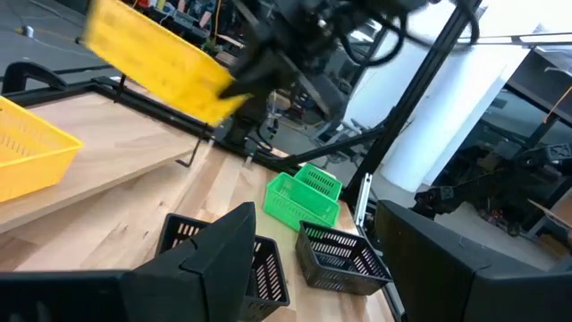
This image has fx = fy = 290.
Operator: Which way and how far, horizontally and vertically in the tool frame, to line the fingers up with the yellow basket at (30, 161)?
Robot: 25.8 centimeters to the left, then 3.6 centimeters down
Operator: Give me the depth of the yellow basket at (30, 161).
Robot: 27.4 centimeters
